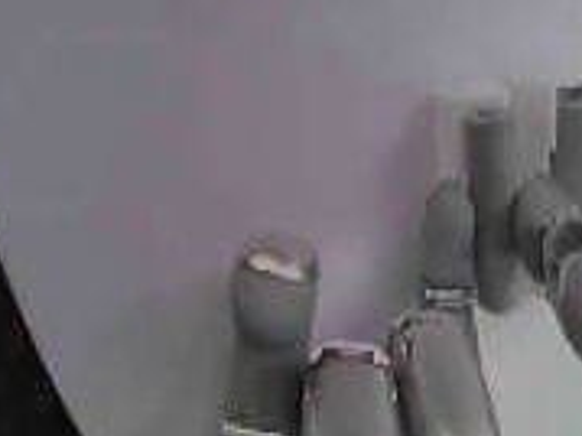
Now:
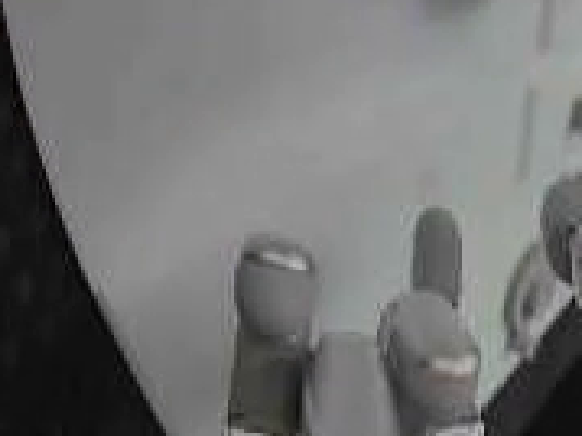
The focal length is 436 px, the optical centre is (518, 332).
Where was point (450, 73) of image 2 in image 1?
[518, 353]
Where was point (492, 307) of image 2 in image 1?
out of view
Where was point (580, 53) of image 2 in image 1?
out of view
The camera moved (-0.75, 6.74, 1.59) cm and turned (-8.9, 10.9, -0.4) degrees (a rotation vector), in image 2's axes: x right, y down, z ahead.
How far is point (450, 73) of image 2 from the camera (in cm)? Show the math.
Same point in image 1: (518, 353)
Lens distortion: too large to triangulate
Estimated depth ≈ 17.5 cm
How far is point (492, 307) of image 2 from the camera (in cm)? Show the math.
Same point in image 1: out of view, so can't triangulate
Estimated depth ≈ 30.3 cm
